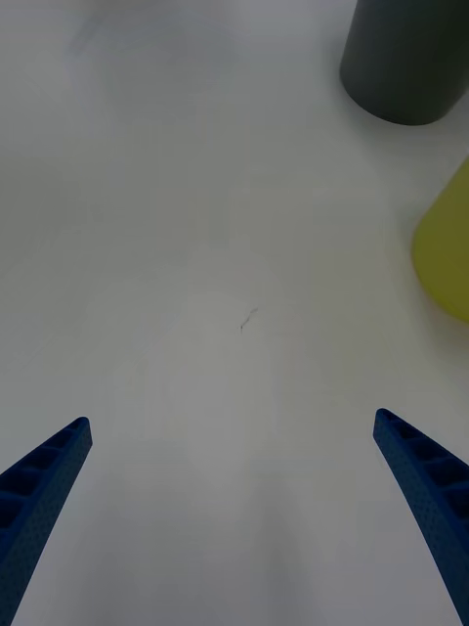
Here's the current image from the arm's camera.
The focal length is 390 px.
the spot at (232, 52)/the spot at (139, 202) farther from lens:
the spot at (232, 52)
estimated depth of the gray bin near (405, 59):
414 millimeters
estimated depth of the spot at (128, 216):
387 millimeters
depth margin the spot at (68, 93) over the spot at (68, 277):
87 millimeters
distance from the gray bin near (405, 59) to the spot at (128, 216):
346 millimeters
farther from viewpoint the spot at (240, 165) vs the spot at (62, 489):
the spot at (240, 165)
